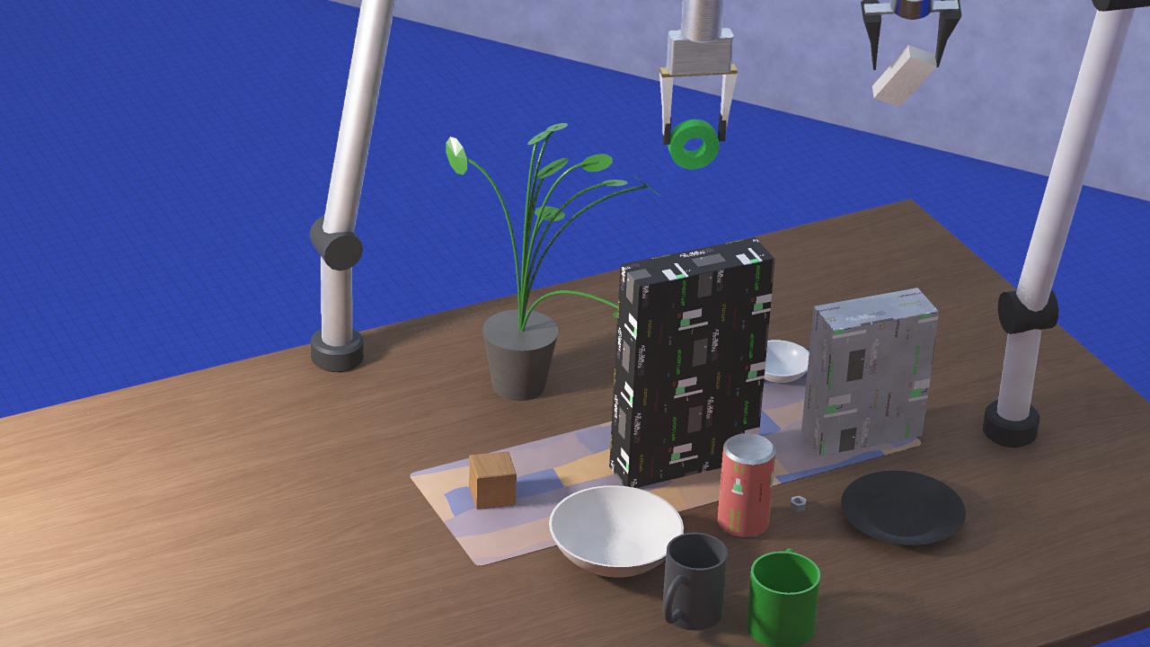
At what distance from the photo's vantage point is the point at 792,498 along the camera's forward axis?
362.6cm

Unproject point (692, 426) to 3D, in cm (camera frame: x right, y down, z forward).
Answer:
(15.2, 13.3, 363.1)

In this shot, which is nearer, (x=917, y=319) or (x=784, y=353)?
(x=917, y=319)

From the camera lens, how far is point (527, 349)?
374.7 centimetres

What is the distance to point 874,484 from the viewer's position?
365.4 cm

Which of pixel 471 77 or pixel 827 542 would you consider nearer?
pixel 827 542

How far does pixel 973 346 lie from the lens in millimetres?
3963

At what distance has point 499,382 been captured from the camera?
3.795m

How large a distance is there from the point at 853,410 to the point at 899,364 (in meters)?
0.086

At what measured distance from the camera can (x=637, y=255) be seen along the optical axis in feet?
19.148

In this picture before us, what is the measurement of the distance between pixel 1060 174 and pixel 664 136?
642mm

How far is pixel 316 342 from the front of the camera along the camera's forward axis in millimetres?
3844

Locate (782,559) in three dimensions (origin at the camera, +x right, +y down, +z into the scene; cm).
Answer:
(25.3, 28.7, 341.4)

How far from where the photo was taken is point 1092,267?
19.246 ft

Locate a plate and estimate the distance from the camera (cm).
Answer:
(903, 508), 362.8 cm

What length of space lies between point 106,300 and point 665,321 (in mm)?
2345

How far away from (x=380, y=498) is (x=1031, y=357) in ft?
2.871
